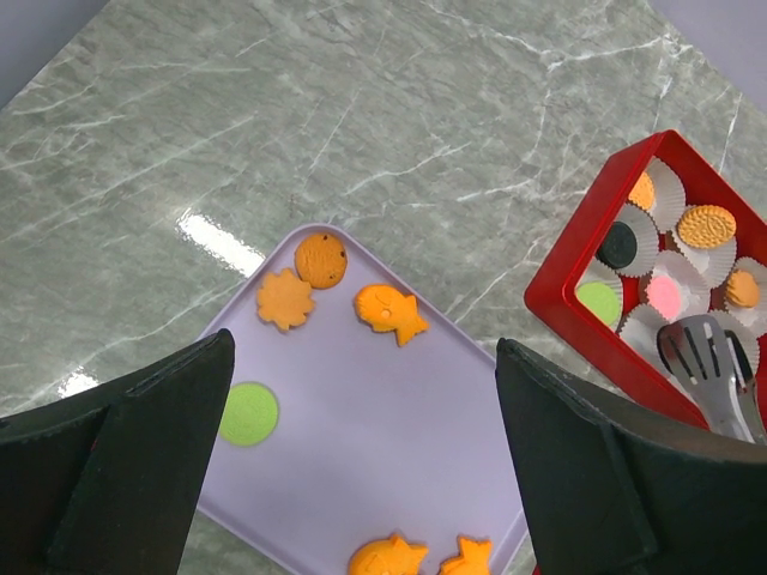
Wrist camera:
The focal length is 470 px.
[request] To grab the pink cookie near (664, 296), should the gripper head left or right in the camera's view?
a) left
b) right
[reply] b
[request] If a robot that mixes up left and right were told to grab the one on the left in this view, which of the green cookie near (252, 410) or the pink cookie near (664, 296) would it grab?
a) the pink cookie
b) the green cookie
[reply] a
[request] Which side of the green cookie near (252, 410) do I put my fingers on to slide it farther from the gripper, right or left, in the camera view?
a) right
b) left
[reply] a
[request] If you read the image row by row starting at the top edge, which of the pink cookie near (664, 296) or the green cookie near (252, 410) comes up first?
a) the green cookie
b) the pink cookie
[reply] b
